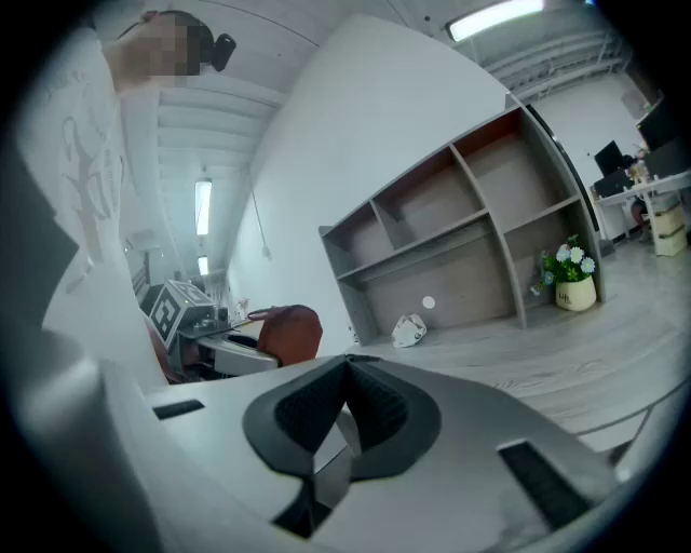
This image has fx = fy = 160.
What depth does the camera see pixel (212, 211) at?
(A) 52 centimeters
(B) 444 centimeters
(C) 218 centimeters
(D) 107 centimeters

(C) 218 centimeters

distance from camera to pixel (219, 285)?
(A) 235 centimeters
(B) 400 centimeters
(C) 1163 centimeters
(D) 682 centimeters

(B) 400 centimeters

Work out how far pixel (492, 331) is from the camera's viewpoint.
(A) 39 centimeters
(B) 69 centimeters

(A) 39 centimeters

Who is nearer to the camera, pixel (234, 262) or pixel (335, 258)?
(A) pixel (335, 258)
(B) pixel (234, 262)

(A) pixel (335, 258)

